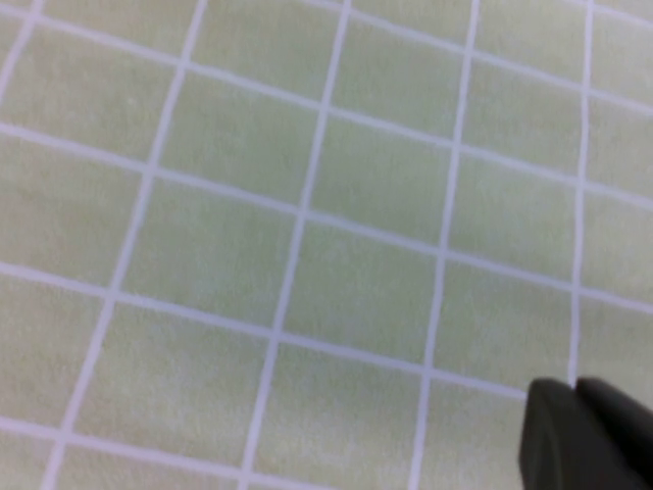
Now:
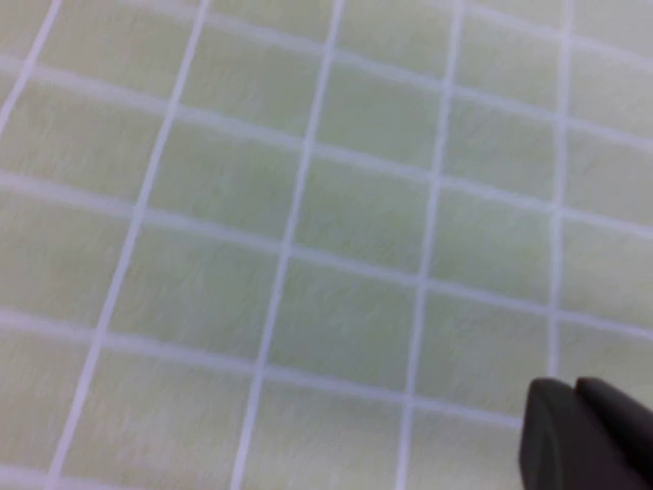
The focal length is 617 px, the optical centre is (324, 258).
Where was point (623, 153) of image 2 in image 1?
[646, 127]
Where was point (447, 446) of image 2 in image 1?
[465, 418]
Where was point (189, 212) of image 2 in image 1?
[203, 171]
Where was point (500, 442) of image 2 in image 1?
[519, 416]
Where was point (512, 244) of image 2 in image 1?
[534, 215]
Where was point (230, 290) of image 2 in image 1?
[245, 252]
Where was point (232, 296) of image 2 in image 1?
[247, 259]
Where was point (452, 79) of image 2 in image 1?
[475, 44]
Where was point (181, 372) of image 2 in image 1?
[193, 334]
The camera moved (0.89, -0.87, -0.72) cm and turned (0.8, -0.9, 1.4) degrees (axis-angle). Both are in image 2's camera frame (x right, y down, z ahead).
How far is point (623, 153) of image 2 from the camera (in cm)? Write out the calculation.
Same point in image 1: (646, 127)
Lens distortion: small
Corrected for the turn = (646, 127) rotated by (-0.8, 0.9, -1.4) degrees = (654, 127)
Parallax in x = 654 − 623 = 31 px
Pixels from centre = 654 − 324 = 330 px
Depth = (focal length × move right − pixels from centre × move ahead) / parallax = (617 × 0.89 − 330 × (-0.72)) / 31 = (549.13 − (-237.6)) / 31 = 786.73 / 31 = 25.4 cm
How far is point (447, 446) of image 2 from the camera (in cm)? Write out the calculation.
Same point in image 1: (465, 418)
Lens distortion: small
Corrected for the turn = (465, 418) rotated by (-0.8, 0.9, -1.4) degrees = (480, 424)
Parallax in x = 480 − 447 = 33 px
Pixels from centre = 480 − 324 = 156 px
Depth = (focal length × move right − pixels from centre × move ahead) / parallax = (617 × 0.89 − 156 × (-0.72)) / 33 = (549.13 − (-112.32)) / 33 = 661.45 / 33 = 20.0 cm
